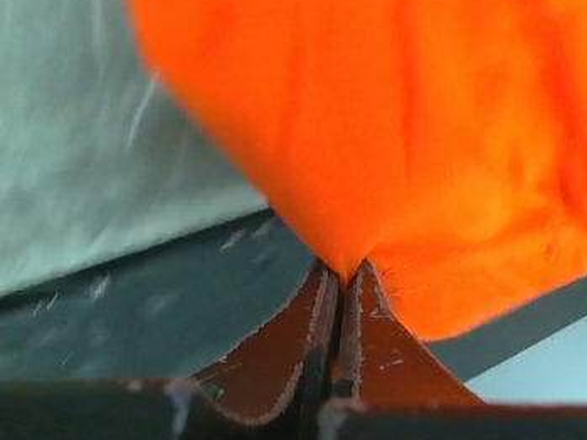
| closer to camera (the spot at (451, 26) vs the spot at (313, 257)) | The spot at (451, 26). |
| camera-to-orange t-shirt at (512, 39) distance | 0.206 metres. |
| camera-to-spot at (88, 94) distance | 0.175 metres. |
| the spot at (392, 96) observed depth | 0.196 metres. |
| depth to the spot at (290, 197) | 0.188 metres. |
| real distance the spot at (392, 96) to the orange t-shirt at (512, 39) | 0.048 metres. |
